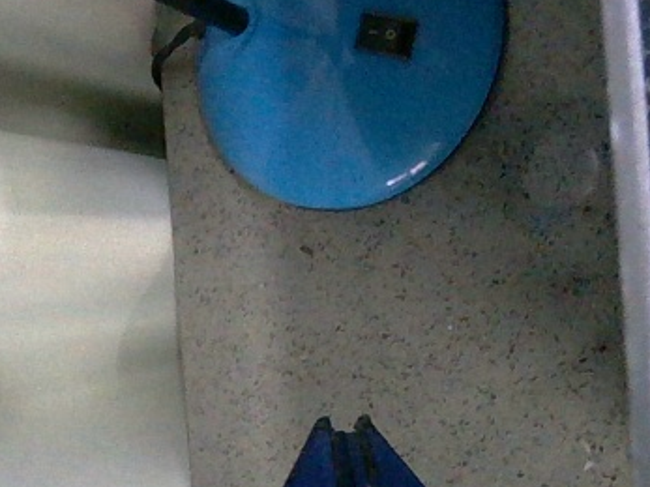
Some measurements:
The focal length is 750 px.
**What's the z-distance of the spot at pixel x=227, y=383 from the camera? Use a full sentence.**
Seen from the camera, the spot at pixel x=227, y=383 lies at a depth of 354 mm.

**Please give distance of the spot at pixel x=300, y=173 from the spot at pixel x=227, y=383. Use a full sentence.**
As the crow flies, the spot at pixel x=300, y=173 to the spot at pixel x=227, y=383 is 109 mm.

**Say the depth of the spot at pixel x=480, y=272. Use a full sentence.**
The estimated depth of the spot at pixel x=480, y=272 from the camera is 297 mm.

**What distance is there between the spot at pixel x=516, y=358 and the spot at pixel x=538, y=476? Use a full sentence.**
The Euclidean distance from the spot at pixel x=516, y=358 to the spot at pixel x=538, y=476 measures 45 mm.

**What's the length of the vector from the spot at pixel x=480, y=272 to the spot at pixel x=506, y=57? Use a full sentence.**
The segment joining the spot at pixel x=480, y=272 and the spot at pixel x=506, y=57 has a length of 83 mm.

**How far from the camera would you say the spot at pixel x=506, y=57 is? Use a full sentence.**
The distance between the lens and the spot at pixel x=506, y=57 is 294 mm.

